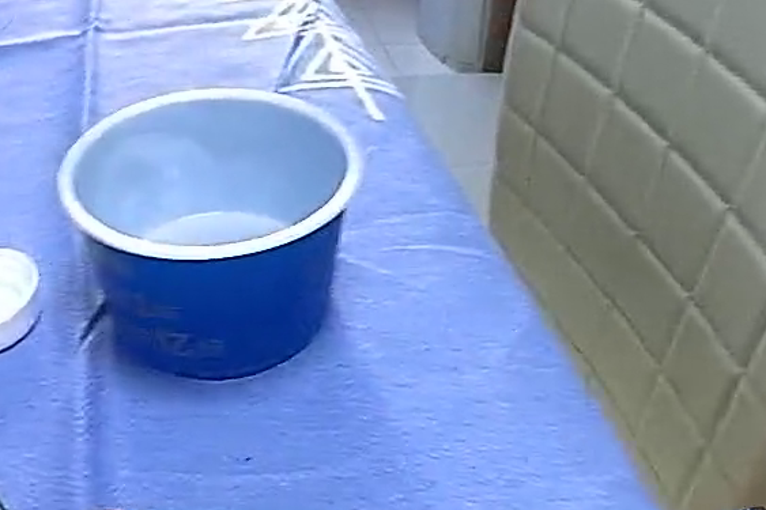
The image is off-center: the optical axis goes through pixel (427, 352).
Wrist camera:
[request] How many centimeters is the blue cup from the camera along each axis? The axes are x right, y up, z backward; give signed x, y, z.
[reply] -7.3, 3.7, -27.2
